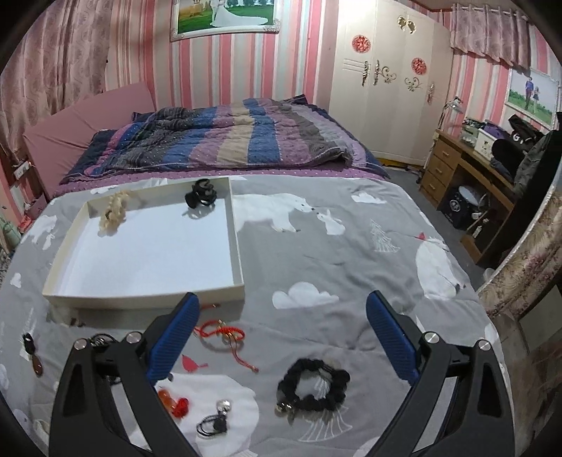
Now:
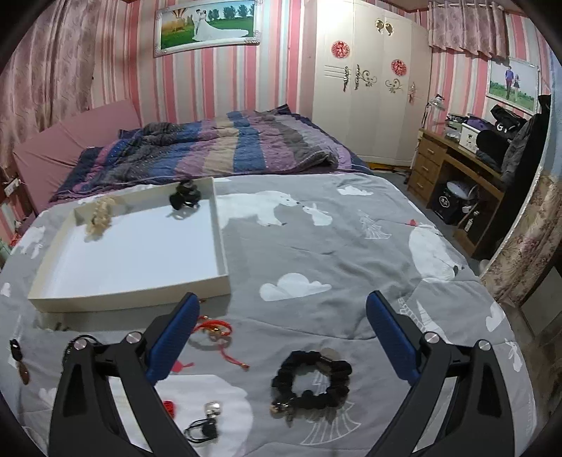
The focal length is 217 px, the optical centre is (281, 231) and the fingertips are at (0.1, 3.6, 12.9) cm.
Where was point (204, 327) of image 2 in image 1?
[218, 331]
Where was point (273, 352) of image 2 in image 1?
[280, 357]
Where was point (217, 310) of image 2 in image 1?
[231, 315]
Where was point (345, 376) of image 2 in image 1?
[343, 383]
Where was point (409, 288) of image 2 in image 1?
[411, 304]
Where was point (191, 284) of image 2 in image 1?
[210, 291]
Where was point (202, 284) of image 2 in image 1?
[220, 291]
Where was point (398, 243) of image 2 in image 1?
[406, 258]
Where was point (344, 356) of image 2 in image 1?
[344, 366]
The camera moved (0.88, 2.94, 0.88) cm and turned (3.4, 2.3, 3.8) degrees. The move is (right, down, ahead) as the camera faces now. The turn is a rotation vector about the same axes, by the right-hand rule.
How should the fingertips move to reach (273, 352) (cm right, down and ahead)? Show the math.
In image 1: (280, 357)
Lens distortion: too large to triangulate
Depth by eye ≈ 18.4 cm
Right of the camera ≈ -0.8 cm
Down from the camera ≈ 11.6 cm
From the fingertips = (right, down, depth) - fingertips = (-0.8, 11.6, 18.4) - (0.1, 3.6, 12.9) = (-0.9, 8.0, 5.5) cm
Between the fingers? no
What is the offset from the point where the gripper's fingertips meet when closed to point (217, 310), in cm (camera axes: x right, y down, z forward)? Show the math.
In image 1: (231, 315)
Lens distortion: small
With the camera's turn undone = (231, 315) rotated by (-3.4, -2.3, -3.8) degrees = (227, 335)
Disparity in y = 335 - 310 = 25 px
Pixels from centre = 335 - 231 = 104 px
Depth = (focal length * move down - pixels from centre * move ahead) / disparity = (217 * 2.94 - 104 * 0.88) / 25 = (637.98 - 91.52) / 25 = 546.46 / 25 = 21.9 cm
Right of the camera ≈ -6.9 cm
Down from the camera ≈ 8.7 cm
From the fingertips = (right, down, depth) - fingertips = (-6.9, 8.7, 21.9) - (0.1, 3.6, 12.9) = (-7.0, 5.1, 9.0) cm
Between the fingers? no
